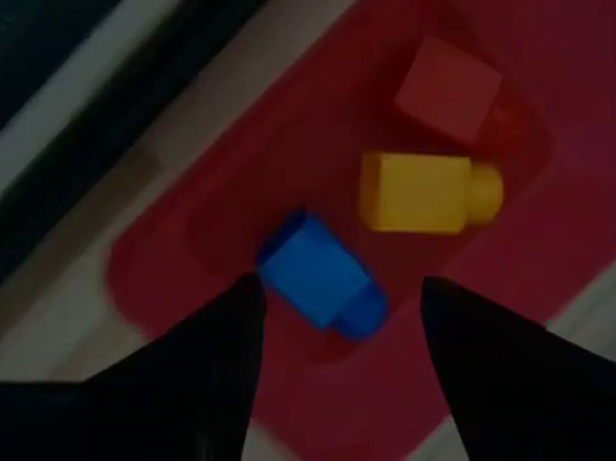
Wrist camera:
The gap from the gripper tips to the small orange block at <447, 95> is around 100 mm.
The sideways correction needed to align the end effector with the blue block at <311, 270> is 10 mm to the left.
The gripper's remaining advance to be level with the blue block at <311, 270> is 61 mm.
